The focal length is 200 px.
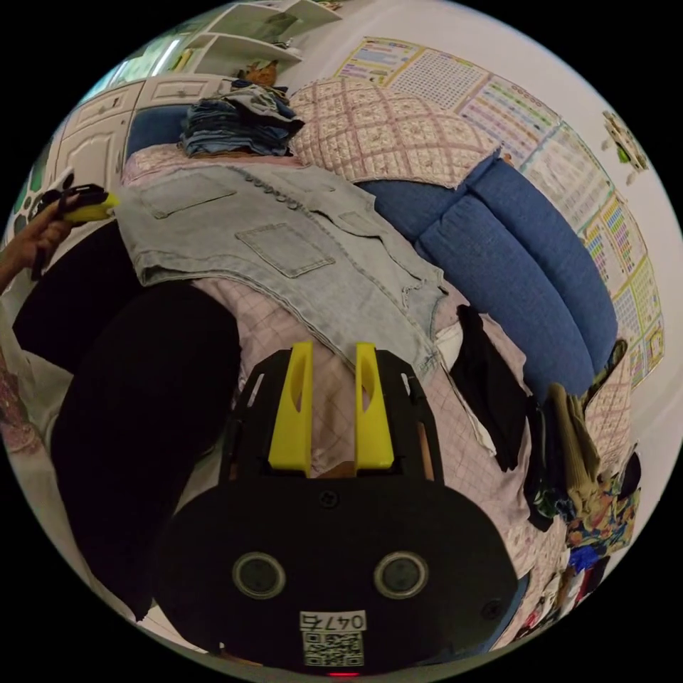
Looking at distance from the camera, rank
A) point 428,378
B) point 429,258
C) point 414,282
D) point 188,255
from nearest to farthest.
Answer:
point 188,255, point 428,378, point 414,282, point 429,258

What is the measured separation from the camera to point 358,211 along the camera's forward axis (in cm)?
67.8

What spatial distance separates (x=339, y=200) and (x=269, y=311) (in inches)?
25.32

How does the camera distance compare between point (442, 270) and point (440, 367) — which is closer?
point (440, 367)

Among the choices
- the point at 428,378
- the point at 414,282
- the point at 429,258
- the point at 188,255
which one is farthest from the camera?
the point at 429,258

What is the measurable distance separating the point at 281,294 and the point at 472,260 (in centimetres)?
76.3

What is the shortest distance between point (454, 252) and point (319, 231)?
1.857 ft

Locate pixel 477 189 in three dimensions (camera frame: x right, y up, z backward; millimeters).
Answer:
(588, 695, -603)

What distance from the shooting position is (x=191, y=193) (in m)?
0.31

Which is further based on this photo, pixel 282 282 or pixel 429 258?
pixel 429 258

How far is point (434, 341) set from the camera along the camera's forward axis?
0.43 m

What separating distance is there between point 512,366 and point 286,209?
926mm

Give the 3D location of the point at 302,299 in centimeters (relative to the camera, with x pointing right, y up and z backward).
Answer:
(-6.0, 6.8, -28.1)

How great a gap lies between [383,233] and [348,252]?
0.32 metres

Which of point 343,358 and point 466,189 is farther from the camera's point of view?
point 466,189

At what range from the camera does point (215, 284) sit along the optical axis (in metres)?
0.25

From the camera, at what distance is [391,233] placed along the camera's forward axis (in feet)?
2.40

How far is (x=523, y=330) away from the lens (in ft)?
2.09

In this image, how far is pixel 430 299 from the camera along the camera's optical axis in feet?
1.80

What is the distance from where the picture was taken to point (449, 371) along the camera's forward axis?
391mm

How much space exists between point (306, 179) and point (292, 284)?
0.71 meters

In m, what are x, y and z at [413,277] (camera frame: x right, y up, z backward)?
(0.217, 0.218, -0.589)

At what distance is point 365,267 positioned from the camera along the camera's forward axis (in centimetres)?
44.8
